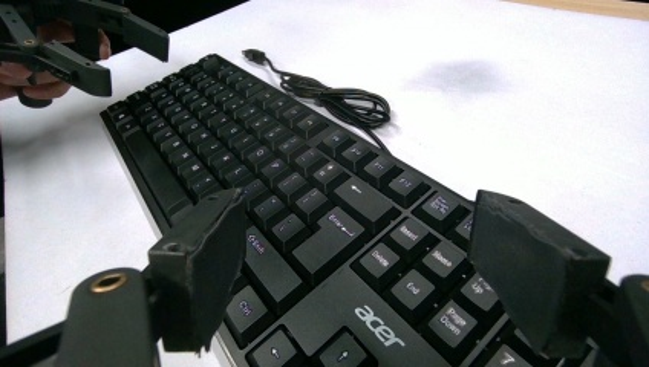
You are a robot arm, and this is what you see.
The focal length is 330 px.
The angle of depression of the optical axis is 45 degrees.
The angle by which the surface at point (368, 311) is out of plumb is 88 degrees.
